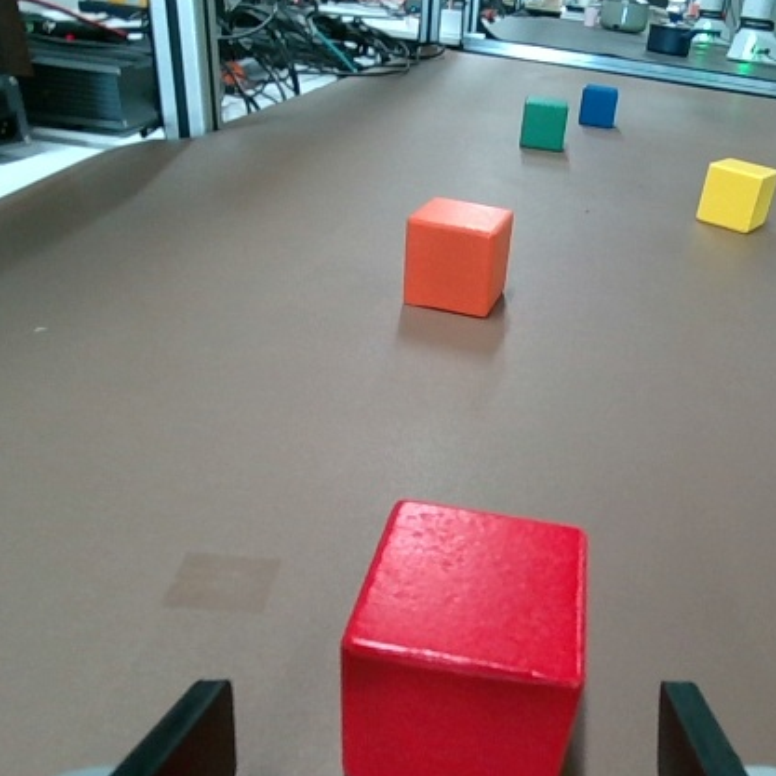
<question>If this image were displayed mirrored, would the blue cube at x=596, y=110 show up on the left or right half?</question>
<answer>left</answer>
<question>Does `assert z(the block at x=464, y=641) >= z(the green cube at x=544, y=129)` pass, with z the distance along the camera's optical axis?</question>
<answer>no</answer>
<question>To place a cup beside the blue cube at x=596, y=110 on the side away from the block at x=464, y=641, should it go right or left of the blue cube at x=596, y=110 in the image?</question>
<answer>right</answer>
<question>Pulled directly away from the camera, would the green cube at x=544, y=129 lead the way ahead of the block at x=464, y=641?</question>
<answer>yes</answer>
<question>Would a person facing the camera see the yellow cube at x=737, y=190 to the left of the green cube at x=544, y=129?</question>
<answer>yes</answer>
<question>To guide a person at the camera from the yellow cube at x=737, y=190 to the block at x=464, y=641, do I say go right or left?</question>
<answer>left</answer>
